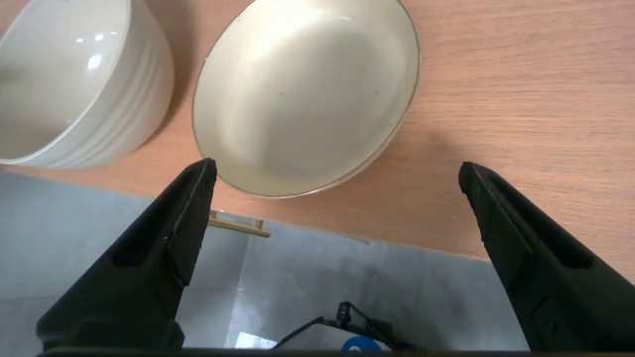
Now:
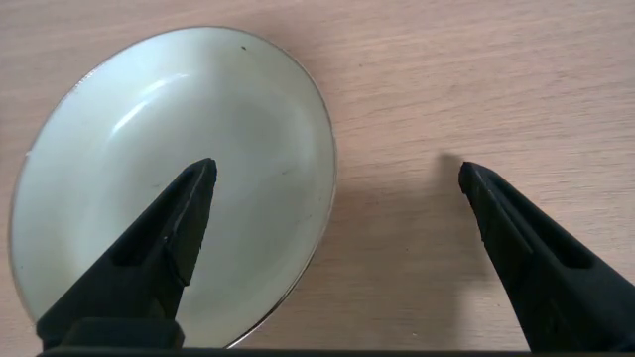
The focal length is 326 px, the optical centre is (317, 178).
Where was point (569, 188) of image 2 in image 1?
[616, 126]
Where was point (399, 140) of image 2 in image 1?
[474, 76]
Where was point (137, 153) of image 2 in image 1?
[271, 67]
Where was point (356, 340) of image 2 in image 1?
[409, 211]
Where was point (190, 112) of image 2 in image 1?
[312, 40]
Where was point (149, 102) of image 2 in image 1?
[284, 30]
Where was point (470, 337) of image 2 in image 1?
hidden
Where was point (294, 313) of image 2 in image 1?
[367, 188]
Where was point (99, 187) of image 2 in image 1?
[243, 88]
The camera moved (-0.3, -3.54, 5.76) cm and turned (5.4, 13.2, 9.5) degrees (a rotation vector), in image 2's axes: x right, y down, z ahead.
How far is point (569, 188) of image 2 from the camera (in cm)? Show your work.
Same point in image 1: (616, 126)
Lens distortion: small
Corrected for the turn = (616, 126) rotated by (-5.4, -13.2, -9.5) degrees = (490, 128)
Disparity in x = 490 − 569 = -79 px
Pixels from centre = 490 − 317 = 173 px
Depth = (focal length × move right − pixels from centre × move ahead) / disparity = (326 × (-0.3) − 173 × 5.76) / (-79) = (-97.8 − 996.48) / (-79) = -1094.28 / (-79) = 13.9 cm
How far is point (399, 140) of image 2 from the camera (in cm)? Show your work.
Same point in image 1: (474, 76)
Lens distortion: small
Corrected for the turn = (474, 76) rotated by (-5.4, -13.2, -9.5) degrees = (373, 99)
Disparity in y = 99 − 140 = -41 px
Pixels from centre = 99 − 178 = -79 px
Depth = (focal length × move down − pixels from centre × move ahead) / disparity = (326 × (-3.54) − (-79) × 5.76) / (-41) = (-1154.04 − (-455.04)) / (-41) = -699 / (-41) = 17.0 cm
